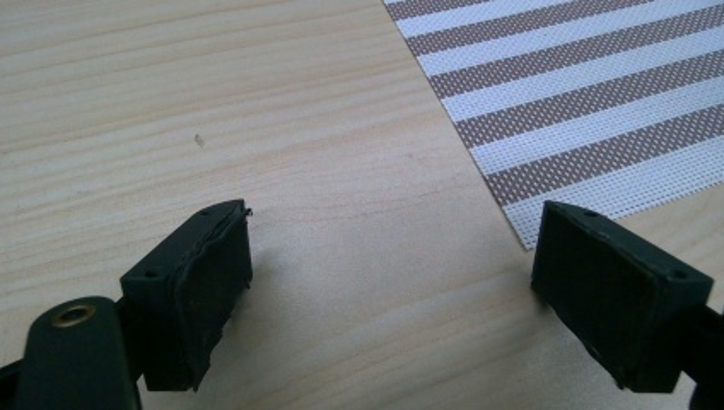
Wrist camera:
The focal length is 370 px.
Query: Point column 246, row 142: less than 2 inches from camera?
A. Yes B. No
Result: B. No
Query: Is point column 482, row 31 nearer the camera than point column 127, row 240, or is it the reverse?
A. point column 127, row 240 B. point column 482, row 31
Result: A. point column 127, row 240
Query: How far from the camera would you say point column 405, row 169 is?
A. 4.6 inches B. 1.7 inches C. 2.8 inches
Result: A. 4.6 inches
